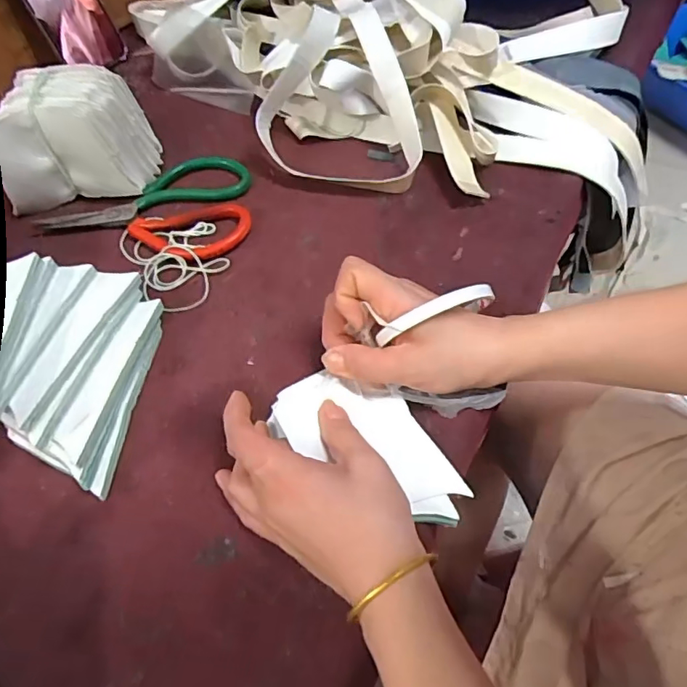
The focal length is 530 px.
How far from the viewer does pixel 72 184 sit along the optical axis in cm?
47.5

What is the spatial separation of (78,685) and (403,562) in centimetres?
19.4

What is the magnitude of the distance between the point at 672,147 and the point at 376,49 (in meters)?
1.184

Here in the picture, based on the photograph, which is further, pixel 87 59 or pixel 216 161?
pixel 87 59

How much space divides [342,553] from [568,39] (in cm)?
50.6

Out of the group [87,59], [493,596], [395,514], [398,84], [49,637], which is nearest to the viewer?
[395,514]

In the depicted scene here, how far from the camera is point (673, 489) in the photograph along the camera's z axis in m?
0.372

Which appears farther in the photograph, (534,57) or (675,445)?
(534,57)

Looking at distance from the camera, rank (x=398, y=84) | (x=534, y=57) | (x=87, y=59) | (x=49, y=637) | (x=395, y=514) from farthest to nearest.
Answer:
(x=87, y=59)
(x=534, y=57)
(x=398, y=84)
(x=49, y=637)
(x=395, y=514)

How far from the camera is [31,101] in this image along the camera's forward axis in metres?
0.423

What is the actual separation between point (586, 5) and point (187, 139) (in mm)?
444

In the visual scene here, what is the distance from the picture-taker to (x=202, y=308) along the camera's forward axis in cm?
41.8

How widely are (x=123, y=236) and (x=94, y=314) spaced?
0.121 m

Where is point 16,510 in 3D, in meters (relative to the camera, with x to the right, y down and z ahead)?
(-0.210, 0.107, 0.343)

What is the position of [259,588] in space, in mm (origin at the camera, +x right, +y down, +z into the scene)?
(-49, 143, 312)

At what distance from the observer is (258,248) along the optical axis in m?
0.442

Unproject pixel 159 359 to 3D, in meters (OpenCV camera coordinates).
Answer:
(-0.136, 0.012, 0.395)

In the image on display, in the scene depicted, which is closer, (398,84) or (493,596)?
(398,84)

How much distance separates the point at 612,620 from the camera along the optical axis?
1.098 feet

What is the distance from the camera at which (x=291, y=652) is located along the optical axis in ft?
0.969

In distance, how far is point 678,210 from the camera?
1.287 m

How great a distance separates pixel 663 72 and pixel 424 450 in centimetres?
137.5

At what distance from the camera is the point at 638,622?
1.057 ft
